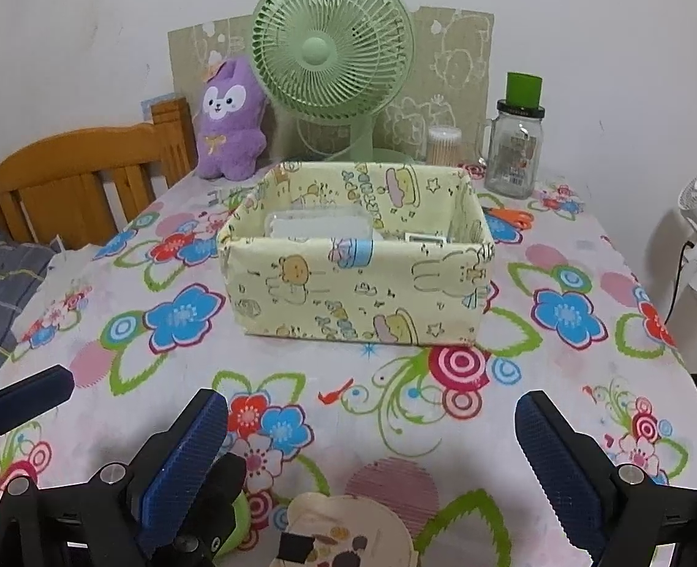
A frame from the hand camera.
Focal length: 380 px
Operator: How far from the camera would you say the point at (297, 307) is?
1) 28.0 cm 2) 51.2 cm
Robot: 1)
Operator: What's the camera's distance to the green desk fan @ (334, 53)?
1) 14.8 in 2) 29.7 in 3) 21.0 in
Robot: 1)
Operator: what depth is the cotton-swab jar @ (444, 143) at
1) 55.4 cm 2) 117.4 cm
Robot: 1)
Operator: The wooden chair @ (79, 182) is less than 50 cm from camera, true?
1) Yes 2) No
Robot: 2)
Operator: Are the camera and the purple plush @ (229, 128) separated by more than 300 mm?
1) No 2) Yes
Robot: 2)
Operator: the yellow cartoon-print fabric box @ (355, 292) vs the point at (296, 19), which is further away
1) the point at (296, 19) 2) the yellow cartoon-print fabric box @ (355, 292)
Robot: 1)
